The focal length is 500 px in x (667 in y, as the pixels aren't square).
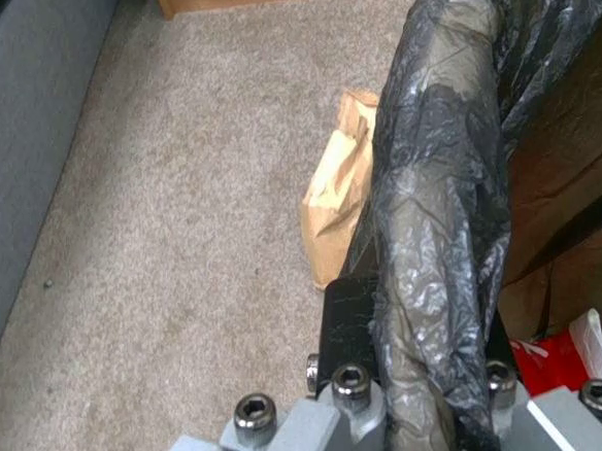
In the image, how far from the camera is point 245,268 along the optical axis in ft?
1.988

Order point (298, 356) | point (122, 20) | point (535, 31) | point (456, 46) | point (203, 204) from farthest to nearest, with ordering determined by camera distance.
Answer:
point (122, 20) > point (203, 204) > point (298, 356) > point (535, 31) > point (456, 46)

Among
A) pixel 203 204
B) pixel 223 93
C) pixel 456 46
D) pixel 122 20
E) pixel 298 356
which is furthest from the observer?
pixel 122 20

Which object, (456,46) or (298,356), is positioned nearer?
(456,46)

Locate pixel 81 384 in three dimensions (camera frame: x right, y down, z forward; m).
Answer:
(-0.236, 0.131, 0.579)

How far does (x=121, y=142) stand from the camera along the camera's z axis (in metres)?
0.757

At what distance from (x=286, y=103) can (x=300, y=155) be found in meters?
0.085

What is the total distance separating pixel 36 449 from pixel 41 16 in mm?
427

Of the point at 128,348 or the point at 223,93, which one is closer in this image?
the point at 128,348

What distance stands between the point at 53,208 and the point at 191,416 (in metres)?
0.334

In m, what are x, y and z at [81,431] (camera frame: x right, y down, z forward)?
(-0.225, 0.162, 0.552)

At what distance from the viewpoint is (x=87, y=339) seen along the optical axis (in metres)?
0.606

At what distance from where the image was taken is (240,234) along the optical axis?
0.632m

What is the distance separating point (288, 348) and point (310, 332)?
0.027 metres

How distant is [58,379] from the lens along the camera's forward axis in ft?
1.932

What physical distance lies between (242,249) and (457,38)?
49.4 cm

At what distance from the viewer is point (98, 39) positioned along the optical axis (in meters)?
0.868

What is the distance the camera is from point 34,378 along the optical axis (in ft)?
1.954

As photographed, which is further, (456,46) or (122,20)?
(122,20)

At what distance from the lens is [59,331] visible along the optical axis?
620 millimetres

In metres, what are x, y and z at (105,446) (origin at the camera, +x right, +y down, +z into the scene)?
(-0.197, 0.169, 0.538)

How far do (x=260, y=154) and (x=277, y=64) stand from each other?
14.2 centimetres

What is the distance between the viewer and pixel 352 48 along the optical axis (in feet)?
2.483
